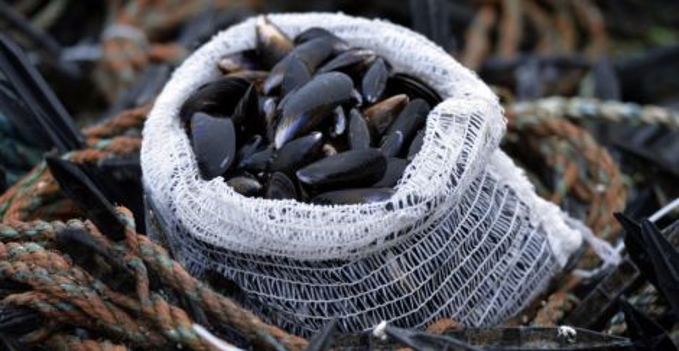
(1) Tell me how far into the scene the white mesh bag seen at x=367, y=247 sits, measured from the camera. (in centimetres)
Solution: 84.3
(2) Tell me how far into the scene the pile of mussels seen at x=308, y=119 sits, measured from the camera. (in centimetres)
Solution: 88.2
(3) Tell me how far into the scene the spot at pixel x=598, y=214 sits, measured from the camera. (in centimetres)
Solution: 106.9
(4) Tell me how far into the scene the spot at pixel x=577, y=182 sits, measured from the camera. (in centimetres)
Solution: 111.7
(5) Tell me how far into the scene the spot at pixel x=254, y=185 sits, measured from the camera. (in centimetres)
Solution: 85.7
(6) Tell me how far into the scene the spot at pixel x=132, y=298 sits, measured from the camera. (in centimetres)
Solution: 84.3
